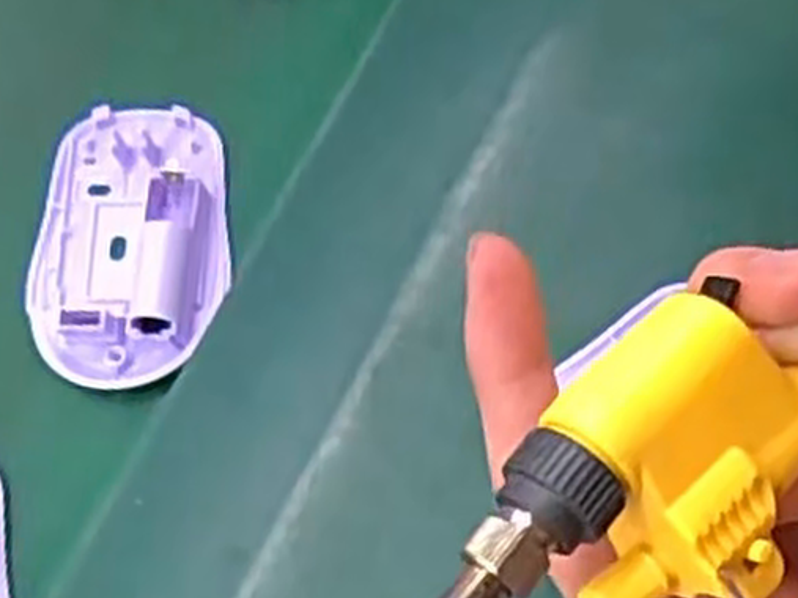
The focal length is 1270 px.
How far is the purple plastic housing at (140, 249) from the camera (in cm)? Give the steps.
Edge pixels: (128, 107), (128, 391)
Real size ≈ 9.0 cm
Size in the image = 391 − 107 = 284 px
Distance from the camera = focal length × real size / size in the image = 1270 × 9.0 / 284 = 40.2 cm
